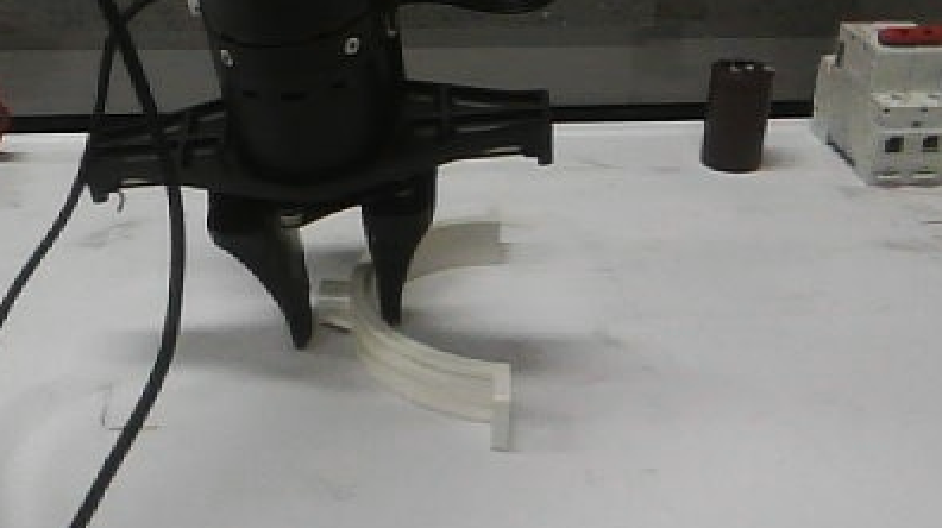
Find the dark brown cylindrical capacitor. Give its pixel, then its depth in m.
(740, 91), 0.574 m
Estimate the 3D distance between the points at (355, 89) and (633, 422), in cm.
15.0
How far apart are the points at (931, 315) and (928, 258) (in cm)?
5.4
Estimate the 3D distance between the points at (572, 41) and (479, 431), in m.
0.311
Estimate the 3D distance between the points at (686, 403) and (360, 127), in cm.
15.3
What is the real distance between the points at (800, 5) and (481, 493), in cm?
38.4
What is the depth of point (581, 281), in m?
0.494
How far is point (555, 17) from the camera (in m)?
0.623
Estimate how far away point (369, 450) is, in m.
0.391
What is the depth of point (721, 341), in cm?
45.1
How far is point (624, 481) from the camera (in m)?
0.374
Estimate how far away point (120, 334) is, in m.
0.461
